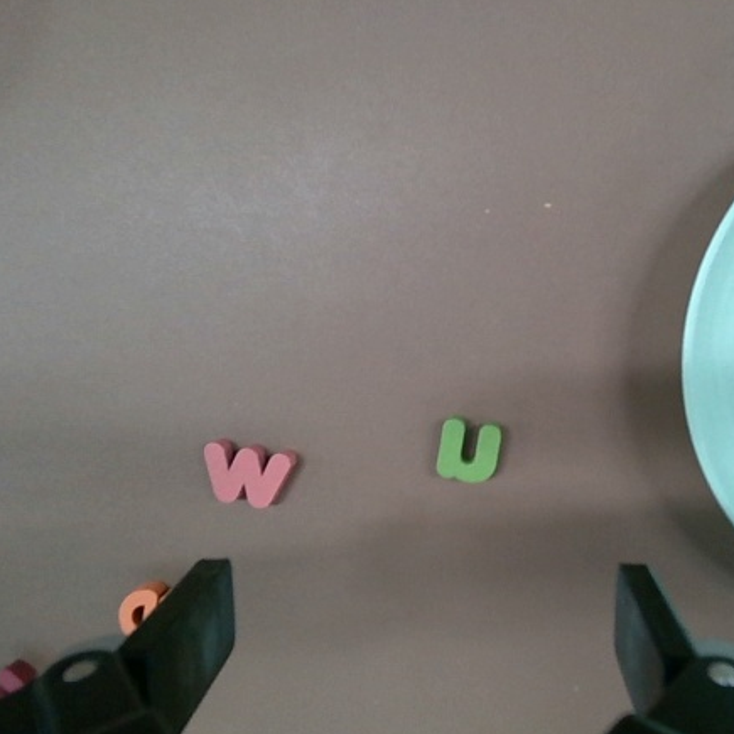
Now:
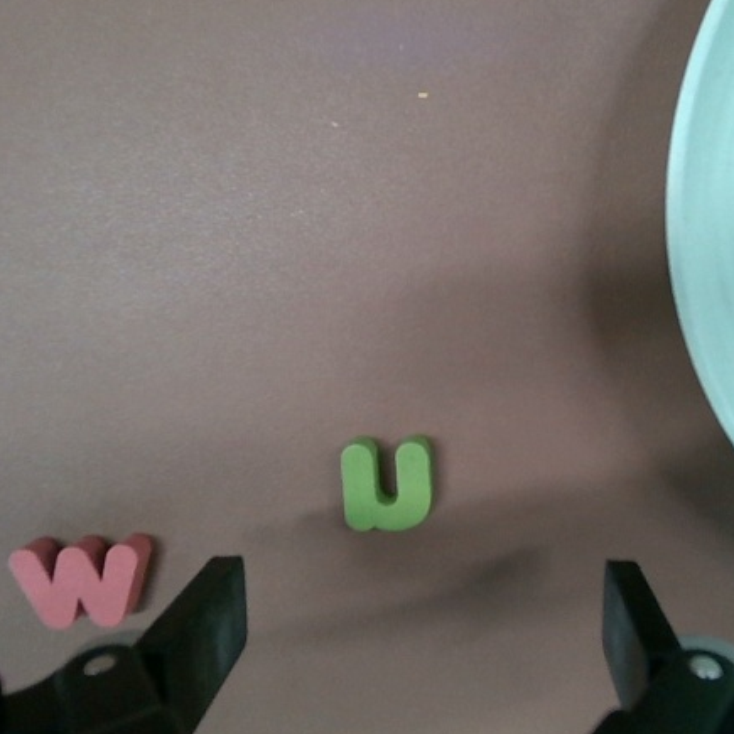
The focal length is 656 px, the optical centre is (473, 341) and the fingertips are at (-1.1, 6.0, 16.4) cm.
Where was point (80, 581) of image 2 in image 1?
[247, 473]
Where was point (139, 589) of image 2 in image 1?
[281, 488]
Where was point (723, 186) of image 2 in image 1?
[726, 304]
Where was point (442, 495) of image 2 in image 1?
[504, 466]
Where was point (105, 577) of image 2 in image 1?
[264, 474]
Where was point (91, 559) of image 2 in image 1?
[259, 459]
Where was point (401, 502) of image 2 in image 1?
[475, 463]
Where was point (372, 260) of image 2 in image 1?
[489, 301]
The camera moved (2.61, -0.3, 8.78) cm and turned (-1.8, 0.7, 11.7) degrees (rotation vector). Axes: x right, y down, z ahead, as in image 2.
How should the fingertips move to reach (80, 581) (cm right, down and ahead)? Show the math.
Same point in image 1: (247, 473)
Lens distortion: small
With the camera's turn undone = (247, 473) rotated by (1.8, -0.7, -11.7) degrees = (269, 496)
Disparity in x = 269 − 80 = 189 px
Pixels from centre = 269 − 473 = -204 px
Depth = (focal length × move right − pixels from centre × move ahead) / disparity = (656 × 2.61 − (-204) × 8.78) / 189 = (1712.16 − (-1791.12)) / 189 = 3503.28 / 189 = 18.5 cm
Right of the camera ≈ -11.2 cm
Down from the camera ≈ 6.9 cm
Offset = (right, down, depth) − fingertips = (-11.2, 6.9, 18.5) − (-1.1, 6.0, 16.4) = (-10.1, 0.9, 2.1) cm
If I closed now, would that point be between the fingertips? no
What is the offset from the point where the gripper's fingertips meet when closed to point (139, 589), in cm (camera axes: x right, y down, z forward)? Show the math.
Same point in image 1: (281, 488)
Lens distortion: small
With the camera's turn undone = (281, 488) rotated by (1.8, -0.7, -11.7) degrees = (305, 504)
Disparity in x = 305 − 139 = 166 px
Pixels from centre = 305 − 473 = -168 px
Depth = (focal length × move right − pixels from centre × move ahead) / disparity = (656 × 2.61 − (-168) × 8.78) / 166 = (1712.16 − (-1475.04)) / 166 = 3187.2 / 166 = 19.2 cm
Right of the camera ≈ -9.9 cm
Down from the camera ≈ 7.4 cm
Offset = (right, down, depth) − fingertips = (-9.9, 7.4, 19.2) − (-1.1, 6.0, 16.4) = (-8.8, 1.4, 2.8) cm
If I closed now, would that point be between the fingertips? no
